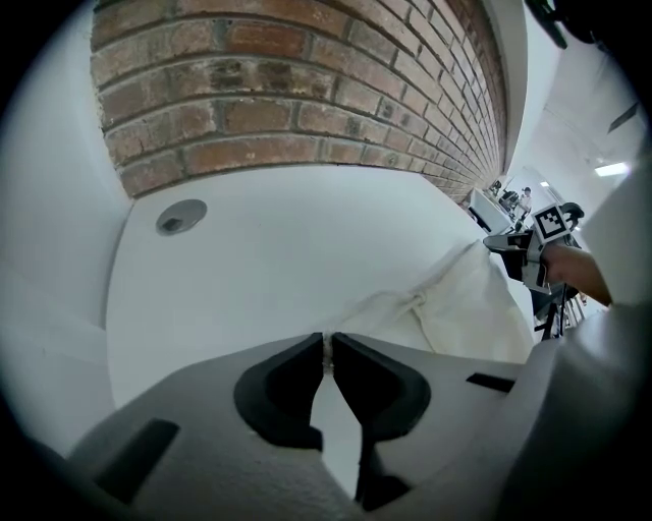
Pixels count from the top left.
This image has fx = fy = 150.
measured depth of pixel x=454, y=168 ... 63.5 cm
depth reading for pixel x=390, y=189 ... 31.1 cm
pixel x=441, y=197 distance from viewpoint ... 40.8 cm
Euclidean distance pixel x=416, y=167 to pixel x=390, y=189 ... 30.8 cm
